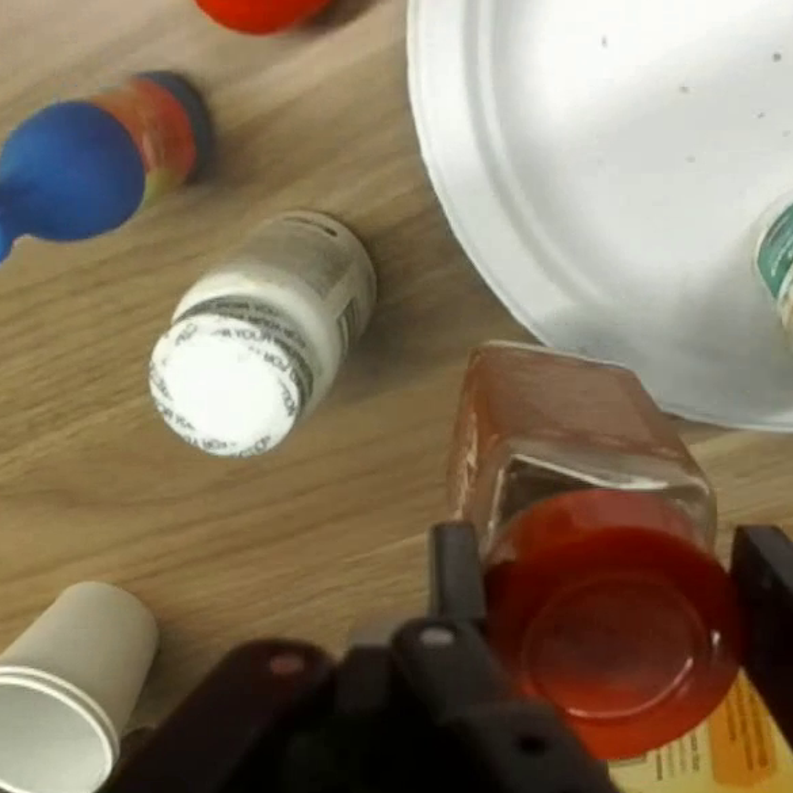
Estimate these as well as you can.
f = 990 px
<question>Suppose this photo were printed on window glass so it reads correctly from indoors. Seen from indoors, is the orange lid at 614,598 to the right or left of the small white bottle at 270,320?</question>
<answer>right</answer>
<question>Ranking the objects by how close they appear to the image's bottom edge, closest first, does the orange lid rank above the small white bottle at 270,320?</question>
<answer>yes</answer>
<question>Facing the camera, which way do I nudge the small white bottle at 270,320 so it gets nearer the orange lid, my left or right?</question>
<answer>left</answer>
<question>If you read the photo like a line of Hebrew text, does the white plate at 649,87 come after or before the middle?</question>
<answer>before</answer>
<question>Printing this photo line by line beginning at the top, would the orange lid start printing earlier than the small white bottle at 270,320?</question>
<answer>no</answer>
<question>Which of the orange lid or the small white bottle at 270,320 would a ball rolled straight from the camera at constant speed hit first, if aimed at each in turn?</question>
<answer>the orange lid</answer>
